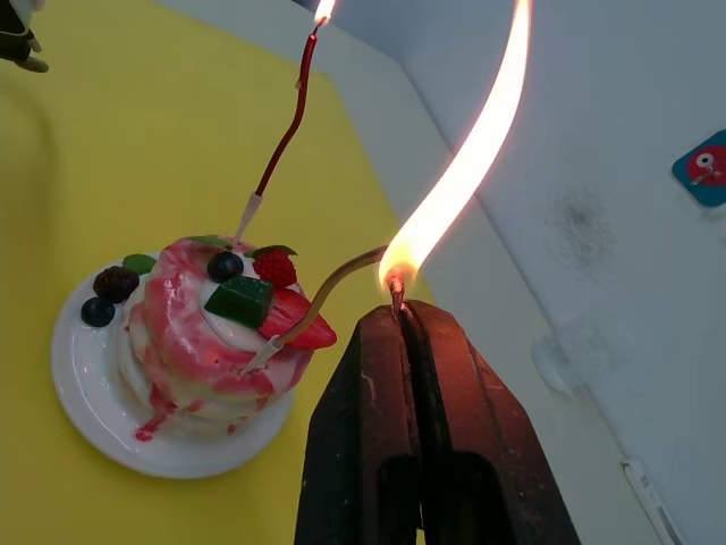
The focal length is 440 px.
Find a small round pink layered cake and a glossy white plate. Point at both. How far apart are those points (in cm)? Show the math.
Small round pink layered cake: at (183, 358), depth ≈ 17.3 cm
Glossy white plate: at (92, 402), depth ≈ 18.9 cm
Gap in the image plane ≈ 5.2 cm
Depth gap = 18.9 - 17.3 = 1.6 cm
Straight-line distance = sqrt(gap in the image plane^2 + depth gap^2) = sqrt(5.2^2 + 1.6^2) = 5.4 cm
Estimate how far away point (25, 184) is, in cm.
23.6
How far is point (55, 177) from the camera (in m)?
0.249
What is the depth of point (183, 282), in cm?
18.4
